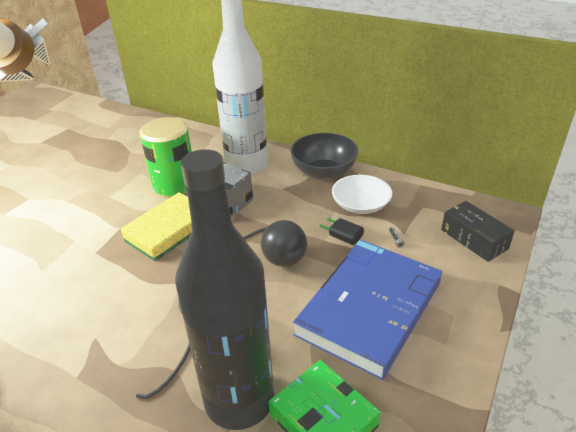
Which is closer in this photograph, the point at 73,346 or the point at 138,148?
the point at 73,346

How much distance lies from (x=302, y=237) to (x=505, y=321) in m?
0.269

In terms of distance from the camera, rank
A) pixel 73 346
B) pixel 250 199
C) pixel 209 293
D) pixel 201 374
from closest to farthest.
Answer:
1. pixel 209 293
2. pixel 201 374
3. pixel 73 346
4. pixel 250 199

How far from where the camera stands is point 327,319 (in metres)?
0.615

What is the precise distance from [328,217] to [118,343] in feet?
1.117

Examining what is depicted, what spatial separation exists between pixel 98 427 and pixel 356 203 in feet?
1.558

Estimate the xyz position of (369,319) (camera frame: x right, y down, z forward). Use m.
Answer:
(0.095, 0.121, 0.613)

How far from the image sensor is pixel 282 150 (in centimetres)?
95.7

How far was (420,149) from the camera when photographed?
117.7cm

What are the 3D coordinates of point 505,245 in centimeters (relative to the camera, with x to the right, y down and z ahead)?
(29.8, 4.0, 71.9)

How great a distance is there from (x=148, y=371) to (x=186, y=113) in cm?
99.5

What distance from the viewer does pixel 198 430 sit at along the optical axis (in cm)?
53.7

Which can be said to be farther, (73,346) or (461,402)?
(73,346)

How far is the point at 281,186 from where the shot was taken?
87.0 centimetres

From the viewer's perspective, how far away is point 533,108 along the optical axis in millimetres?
1009

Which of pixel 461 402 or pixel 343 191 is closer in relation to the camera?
pixel 461 402

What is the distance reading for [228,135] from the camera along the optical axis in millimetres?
860

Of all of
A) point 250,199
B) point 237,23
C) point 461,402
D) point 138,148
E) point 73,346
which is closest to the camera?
point 461,402

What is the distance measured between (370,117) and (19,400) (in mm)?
892

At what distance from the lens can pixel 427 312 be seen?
0.649 m

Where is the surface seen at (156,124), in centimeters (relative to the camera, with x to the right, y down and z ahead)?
(-20.6, -14.4, 82.2)

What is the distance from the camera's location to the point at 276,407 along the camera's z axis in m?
0.523

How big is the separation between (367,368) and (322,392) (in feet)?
0.241
